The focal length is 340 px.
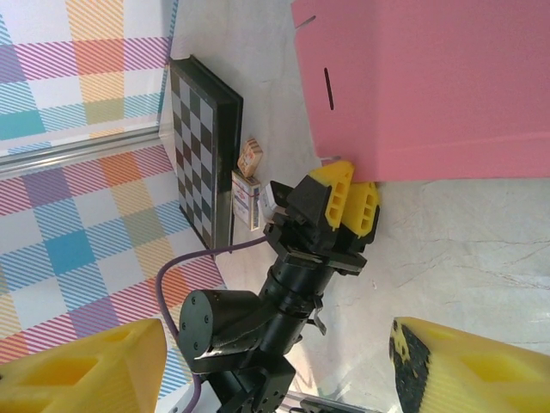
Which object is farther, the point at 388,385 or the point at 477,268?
the point at 388,385

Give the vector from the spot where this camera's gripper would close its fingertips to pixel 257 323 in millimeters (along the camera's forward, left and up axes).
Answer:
(201, 13, -66)

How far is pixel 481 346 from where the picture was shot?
7.2cm

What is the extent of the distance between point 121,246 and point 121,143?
284 mm

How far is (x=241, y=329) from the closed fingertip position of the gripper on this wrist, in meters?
0.201

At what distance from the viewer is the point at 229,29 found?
0.462 m

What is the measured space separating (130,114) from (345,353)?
745 millimetres

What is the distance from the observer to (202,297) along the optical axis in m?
0.284

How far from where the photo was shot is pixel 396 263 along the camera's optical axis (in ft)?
1.116

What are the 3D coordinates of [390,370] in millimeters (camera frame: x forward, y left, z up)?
(401, -143, -195)

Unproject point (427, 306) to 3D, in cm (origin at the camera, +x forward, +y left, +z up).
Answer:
(32.4, -15.1, -9.6)

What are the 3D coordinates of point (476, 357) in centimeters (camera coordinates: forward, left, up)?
(7.0, -4.3, -3.1)

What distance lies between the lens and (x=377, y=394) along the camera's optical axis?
43.8 cm

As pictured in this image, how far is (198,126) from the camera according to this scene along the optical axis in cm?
55.1

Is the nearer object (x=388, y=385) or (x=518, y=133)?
(x=518, y=133)

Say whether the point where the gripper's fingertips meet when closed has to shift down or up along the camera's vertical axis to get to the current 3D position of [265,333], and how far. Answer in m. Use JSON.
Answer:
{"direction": "down", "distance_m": 0.082}

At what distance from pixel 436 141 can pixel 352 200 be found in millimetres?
96

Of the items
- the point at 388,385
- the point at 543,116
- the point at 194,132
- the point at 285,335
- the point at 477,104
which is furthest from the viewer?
the point at 194,132

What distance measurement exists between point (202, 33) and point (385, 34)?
0.362 m

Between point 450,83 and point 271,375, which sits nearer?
point 450,83

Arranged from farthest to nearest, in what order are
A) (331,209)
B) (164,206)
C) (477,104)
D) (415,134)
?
(164,206), (331,209), (415,134), (477,104)

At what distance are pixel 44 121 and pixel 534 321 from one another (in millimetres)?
896

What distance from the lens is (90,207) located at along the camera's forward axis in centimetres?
84.3

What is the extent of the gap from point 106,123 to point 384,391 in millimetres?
826

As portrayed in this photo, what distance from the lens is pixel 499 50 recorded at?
203 mm

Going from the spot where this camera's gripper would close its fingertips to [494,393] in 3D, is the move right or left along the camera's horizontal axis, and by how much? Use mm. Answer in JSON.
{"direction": "right", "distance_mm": 36}

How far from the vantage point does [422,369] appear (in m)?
0.075
